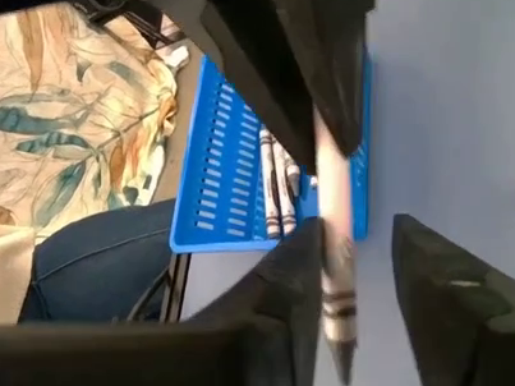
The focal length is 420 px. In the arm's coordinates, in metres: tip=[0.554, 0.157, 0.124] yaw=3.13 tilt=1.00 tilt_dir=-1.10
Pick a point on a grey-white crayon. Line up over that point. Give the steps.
Grey-white crayon: at (270, 221)
Spot straight below the gripper: (356, 239)
Gap right in the image ≈ -0.117 m
Gap up in the image ≈ 0.058 m
Image right, in the arm's axes = (cos(yaw), sin(yaw)) = (cos(3.13), sin(3.13)) = (-1.000, 0.012)
Image up, in the arm's axes = (-sin(yaw), cos(yaw)) = (-0.012, -1.000)
Move = gap right × image right + gap up × image up = -0.117 × (-1.000, 0.012) + 0.058 × (-0.012, -1.000) = (0.116, -0.059) m
Target = tip + move = (0.554, 0.157) + (0.116, -0.059) = (0.670, 0.098) m
Distance to move = √(0.116² + (-0.059)²) = 0.130 m
Already lined up (within 0.02 m)? 0.130 ≥ 0.02, so no
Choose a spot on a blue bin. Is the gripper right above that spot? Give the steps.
Blue bin: at (219, 221)
Spot straight below the gripper: (356, 239)
Gap right in the image ≈ -0.145 m
Gap up in the image ≈ 0.058 m
Image right, in the arm's axes = (cos(yaw), sin(yaw)) = (cos(3.13), sin(3.13)) = (-1.000, 0.012)
Image up, in the arm's axes = (-sin(yaw), cos(yaw)) = (-0.012, -1.000)
Move = gap right × image right + gap up × image up = -0.145 × (-1.000, 0.012) + 0.058 × (-0.012, -1.000) = (0.144, -0.060) m
Target = tip + move = (0.554, 0.157) + (0.144, -0.060) = (0.698, 0.097) m
Distance to move = √(0.144² + (-0.060)²) = 0.156 m
Lined up (within 0.02 m)? 0.156 ≥ 0.02, so no
